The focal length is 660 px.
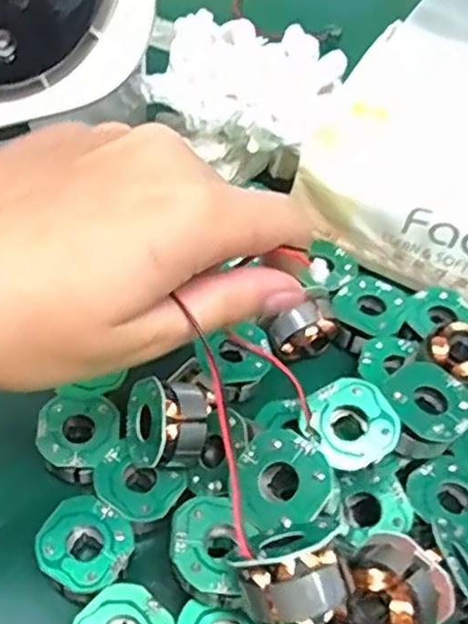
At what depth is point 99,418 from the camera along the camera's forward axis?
0.805 feet

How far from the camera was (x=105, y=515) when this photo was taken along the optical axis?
0.22 metres

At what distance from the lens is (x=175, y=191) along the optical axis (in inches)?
6.58

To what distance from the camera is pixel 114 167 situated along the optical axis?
0.551ft

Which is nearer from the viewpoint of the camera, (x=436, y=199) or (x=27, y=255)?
(x=27, y=255)

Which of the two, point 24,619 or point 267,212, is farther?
point 24,619

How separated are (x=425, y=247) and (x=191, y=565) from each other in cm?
18.3

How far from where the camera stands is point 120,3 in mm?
295

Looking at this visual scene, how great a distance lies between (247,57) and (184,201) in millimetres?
227

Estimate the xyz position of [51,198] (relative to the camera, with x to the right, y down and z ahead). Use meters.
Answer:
(-0.046, -0.028, 0.162)

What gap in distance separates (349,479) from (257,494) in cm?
5.0

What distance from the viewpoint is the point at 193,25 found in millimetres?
363

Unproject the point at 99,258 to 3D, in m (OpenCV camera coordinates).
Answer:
(-0.033, -0.013, 0.158)

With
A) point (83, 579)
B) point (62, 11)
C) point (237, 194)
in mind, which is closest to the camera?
point (237, 194)

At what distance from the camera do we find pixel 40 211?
0.526 ft

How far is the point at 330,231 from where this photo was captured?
33.4 centimetres

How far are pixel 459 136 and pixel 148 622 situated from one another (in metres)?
0.23

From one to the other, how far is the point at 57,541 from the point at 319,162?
201 mm

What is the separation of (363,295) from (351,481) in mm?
92

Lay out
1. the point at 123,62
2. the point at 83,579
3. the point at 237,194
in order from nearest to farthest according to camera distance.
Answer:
the point at 237,194 → the point at 83,579 → the point at 123,62

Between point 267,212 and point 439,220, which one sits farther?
point 439,220

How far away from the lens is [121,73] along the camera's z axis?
308 millimetres

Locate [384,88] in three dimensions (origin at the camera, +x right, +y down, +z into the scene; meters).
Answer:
(0.063, -0.095, 0.303)
